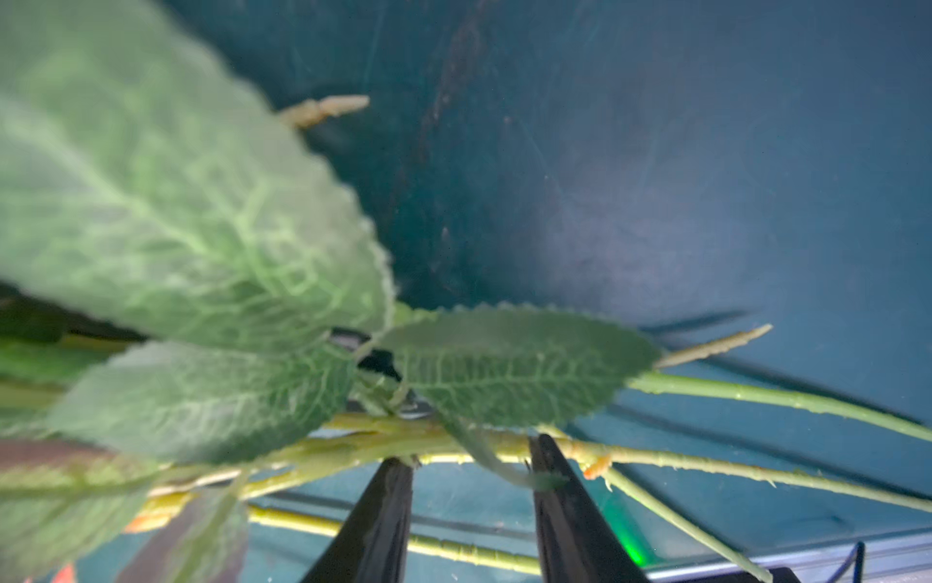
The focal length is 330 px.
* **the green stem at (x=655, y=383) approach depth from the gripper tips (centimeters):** 2.5
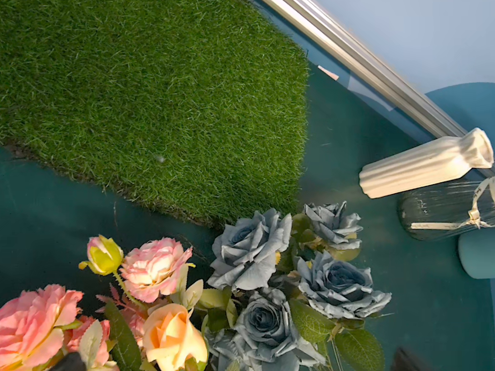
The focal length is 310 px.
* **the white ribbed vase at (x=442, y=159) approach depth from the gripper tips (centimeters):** 32.6
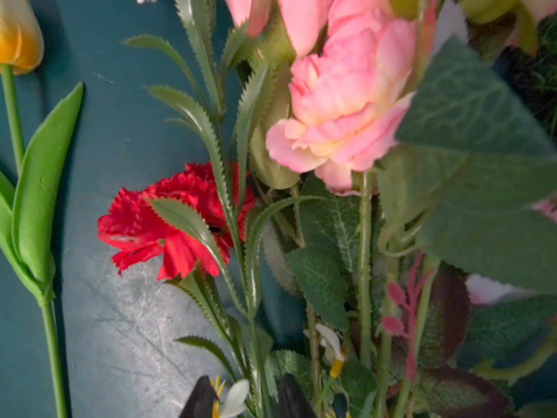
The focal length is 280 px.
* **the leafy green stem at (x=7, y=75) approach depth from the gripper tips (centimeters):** 10.0
